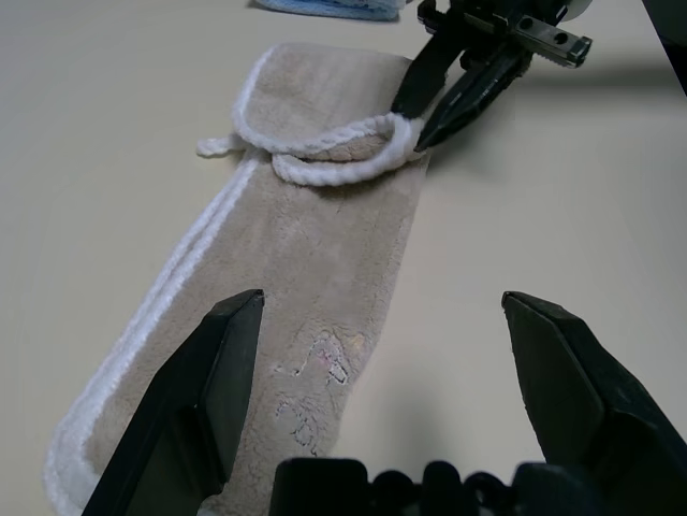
The camera sees pixel (530, 108) at a depth of 32.1 centimeters.
Along the optical axis, pixel (505, 152) is offset behind pixel (440, 396) by 10.4 centimeters.
Checking pixel (417, 376) against pixel (145, 433), the farther from the camera turns out to be pixel (417, 376).
Going straight from pixel (459, 440) to pixel (505, 152) covers 19.9 centimeters.
The straight-line distance between pixel (530, 108) and pixel (417, 376) is 24.0 centimeters.
Pixel (638, 248) is at a depth of 23.4 centimeters.
As the crow flies, pixel (145, 433) to pixel (638, 248) is 25.9 centimeters.
The distance from the camera to pixel (459, 440) is 17.3 centimeters.
